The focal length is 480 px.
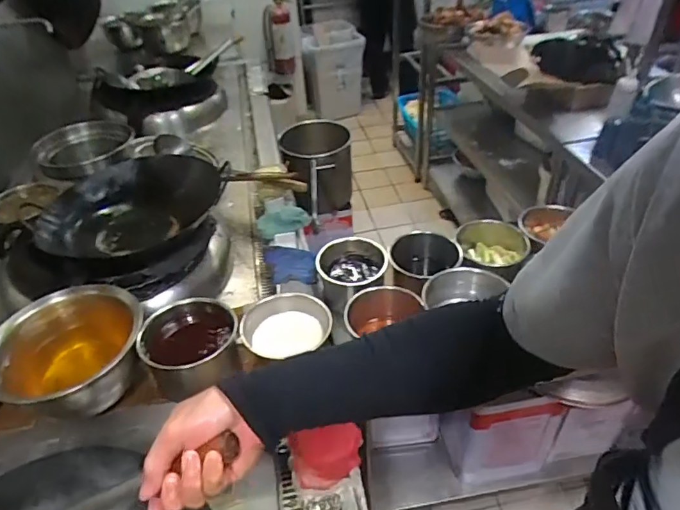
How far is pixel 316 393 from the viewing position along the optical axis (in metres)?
0.454

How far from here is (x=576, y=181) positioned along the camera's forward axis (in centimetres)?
133.4

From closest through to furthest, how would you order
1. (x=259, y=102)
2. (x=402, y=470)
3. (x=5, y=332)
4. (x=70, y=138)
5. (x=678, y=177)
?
(x=678, y=177) < (x=5, y=332) < (x=402, y=470) < (x=70, y=138) < (x=259, y=102)

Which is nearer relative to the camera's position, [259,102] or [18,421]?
[18,421]

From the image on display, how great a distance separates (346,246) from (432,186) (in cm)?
149.9

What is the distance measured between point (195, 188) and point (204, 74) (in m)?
1.316

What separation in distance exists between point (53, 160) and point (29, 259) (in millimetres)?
679

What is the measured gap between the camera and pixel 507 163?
181.0cm

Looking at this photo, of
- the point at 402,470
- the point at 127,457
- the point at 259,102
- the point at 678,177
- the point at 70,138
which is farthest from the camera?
the point at 259,102

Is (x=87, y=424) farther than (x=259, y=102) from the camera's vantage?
No

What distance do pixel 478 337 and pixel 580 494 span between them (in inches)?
49.18

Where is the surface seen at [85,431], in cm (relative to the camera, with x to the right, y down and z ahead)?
(-45.9, 31.8, 84.8)

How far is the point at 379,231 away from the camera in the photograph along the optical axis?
7.503 ft

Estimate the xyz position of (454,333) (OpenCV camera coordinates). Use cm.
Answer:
(10.7, 7.4, 45.8)

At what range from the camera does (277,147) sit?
1.907 metres

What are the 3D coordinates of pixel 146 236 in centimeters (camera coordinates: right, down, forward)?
(-52.4, -4.9, 128.0)

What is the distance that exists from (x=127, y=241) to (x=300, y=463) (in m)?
0.839

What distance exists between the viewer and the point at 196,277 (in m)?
1.111

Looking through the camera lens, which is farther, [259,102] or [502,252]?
[259,102]

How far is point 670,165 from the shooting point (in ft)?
0.836

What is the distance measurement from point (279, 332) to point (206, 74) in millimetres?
1763

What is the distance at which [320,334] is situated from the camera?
0.899 metres

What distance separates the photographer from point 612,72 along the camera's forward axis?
1.438 m
